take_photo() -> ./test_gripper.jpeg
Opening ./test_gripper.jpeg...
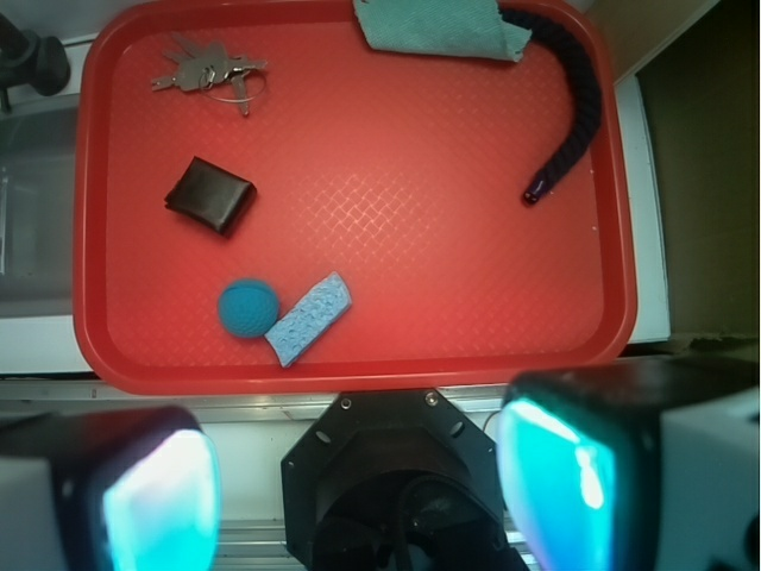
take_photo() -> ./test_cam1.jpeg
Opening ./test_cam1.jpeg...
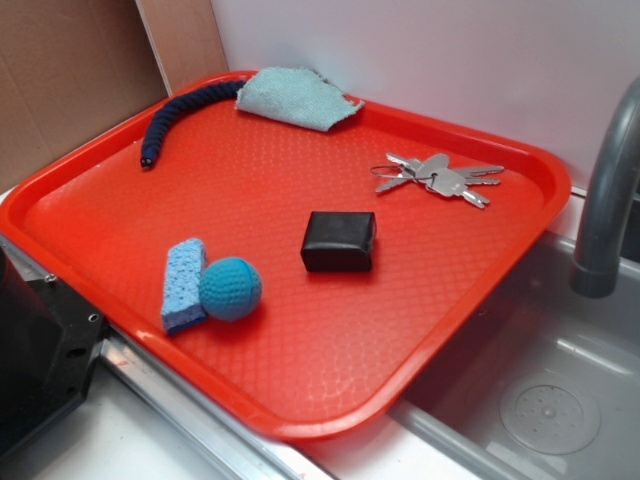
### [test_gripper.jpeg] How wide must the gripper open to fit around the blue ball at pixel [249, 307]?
about 0.041 m

